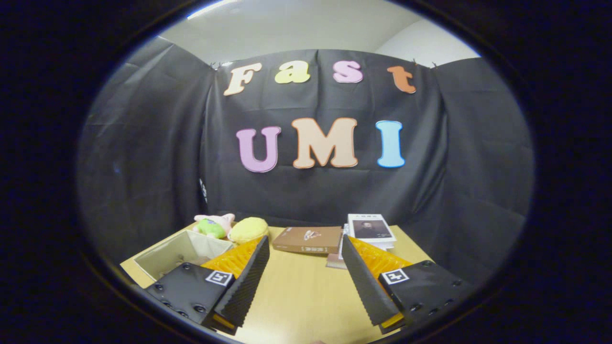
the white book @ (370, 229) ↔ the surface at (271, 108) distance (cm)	88.4
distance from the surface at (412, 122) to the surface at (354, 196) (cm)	62.9
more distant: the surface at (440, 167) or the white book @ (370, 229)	surface at (440, 167)
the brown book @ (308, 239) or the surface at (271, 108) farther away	surface at (271, 108)
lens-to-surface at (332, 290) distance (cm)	33.4
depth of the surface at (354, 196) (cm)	84.9
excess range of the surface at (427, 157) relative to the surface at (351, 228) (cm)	17.5
